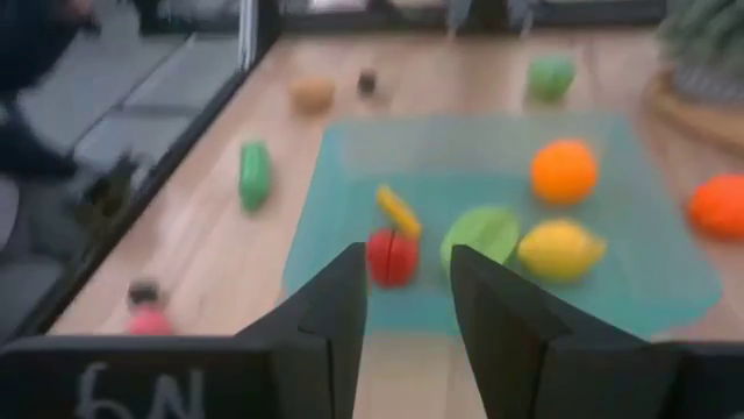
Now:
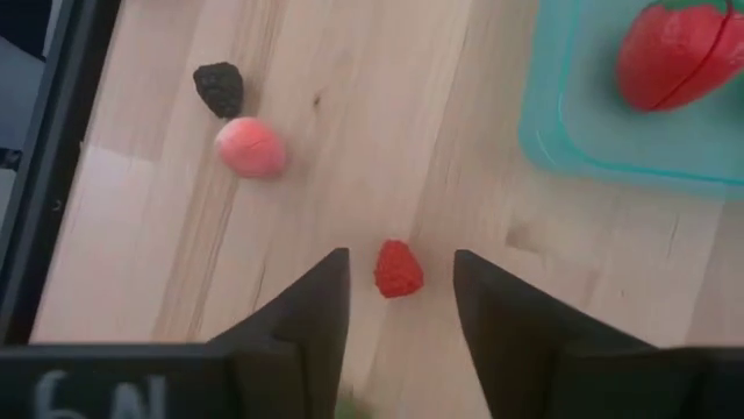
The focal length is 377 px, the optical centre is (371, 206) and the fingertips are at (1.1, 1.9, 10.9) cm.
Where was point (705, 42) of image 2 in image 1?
[385, 244]
